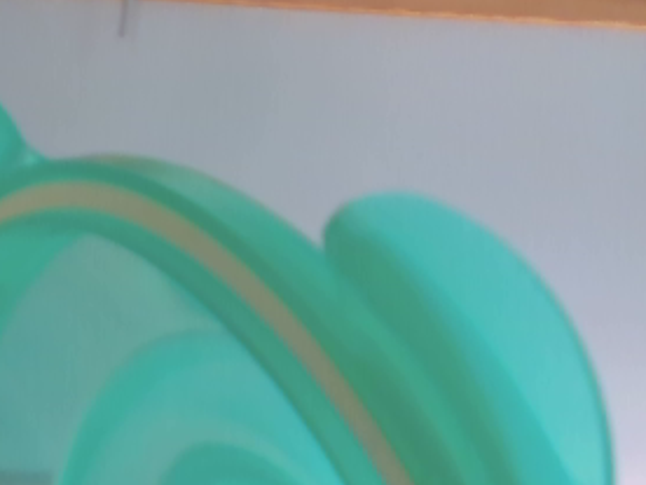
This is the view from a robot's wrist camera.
- What's the distance to the spot at pixel (342,64) from the camera position?
(A) 2.44 m
(B) 0.96 m
(C) 1.53 m
- (A)
- Give me the depth of the spot at pixel (513,179).
(A) 7.78 m
(B) 13.91 m
(C) 4.36 m
(D) 2.44 m
- (D)
- So how far is the spot at pixel (614,226) from the spot at pixel (12,36)?
(A) 1.09 m
(B) 0.71 m
(C) 0.47 m
(D) 0.30 m
- (A)
- Please tell me the depth of the spot at pixel (12,36) as seen from the camera.
(A) 0.25 m
(B) 0.54 m
(C) 2.51 m
(D) 1.16 m
- (C)
- How far does the spot at pixel (406,130) lie from the point of view of this shot?
(A) 1.29 m
(B) 2.44 m
- (B)
- The spot at pixel (331,144) and the spot at pixel (513,179): distance?
(A) 0.31 m
(B) 0.16 m
(C) 0.62 m
(D) 0.08 m
- (A)
